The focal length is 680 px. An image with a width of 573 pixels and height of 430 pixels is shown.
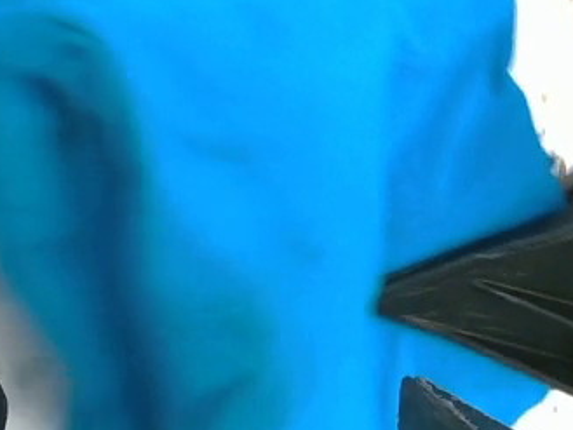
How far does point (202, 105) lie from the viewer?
161 mm

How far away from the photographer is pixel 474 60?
23.7cm

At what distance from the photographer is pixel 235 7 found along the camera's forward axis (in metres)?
0.17

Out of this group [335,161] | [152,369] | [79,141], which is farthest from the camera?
[335,161]

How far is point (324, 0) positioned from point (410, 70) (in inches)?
1.74

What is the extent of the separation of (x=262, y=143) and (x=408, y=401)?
0.07 m

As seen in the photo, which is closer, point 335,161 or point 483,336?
point 335,161

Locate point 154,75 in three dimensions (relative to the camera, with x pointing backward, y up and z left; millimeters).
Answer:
(-151, 30, 29)

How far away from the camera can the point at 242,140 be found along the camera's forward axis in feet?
0.56

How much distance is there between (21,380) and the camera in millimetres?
166

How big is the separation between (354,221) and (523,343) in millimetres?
78

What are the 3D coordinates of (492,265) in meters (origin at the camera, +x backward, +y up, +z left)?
(-0.227, -0.017, -0.067)

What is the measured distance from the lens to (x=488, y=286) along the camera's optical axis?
22.9 centimetres

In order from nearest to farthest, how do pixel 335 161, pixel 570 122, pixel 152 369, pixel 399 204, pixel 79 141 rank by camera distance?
1. pixel 79 141
2. pixel 152 369
3. pixel 335 161
4. pixel 399 204
5. pixel 570 122

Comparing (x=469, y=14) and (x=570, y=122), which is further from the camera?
(x=570, y=122)

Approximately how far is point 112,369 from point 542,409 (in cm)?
30.3

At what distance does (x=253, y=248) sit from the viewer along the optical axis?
0.578ft

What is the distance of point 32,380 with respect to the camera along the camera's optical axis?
0.17 m

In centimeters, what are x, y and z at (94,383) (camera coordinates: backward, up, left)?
(-17.6, -4.5, 5.1)

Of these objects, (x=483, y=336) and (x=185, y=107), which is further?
(x=483, y=336)

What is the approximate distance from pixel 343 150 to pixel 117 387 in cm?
9.1

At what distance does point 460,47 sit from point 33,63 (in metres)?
0.14

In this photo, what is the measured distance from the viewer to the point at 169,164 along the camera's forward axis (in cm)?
15.7
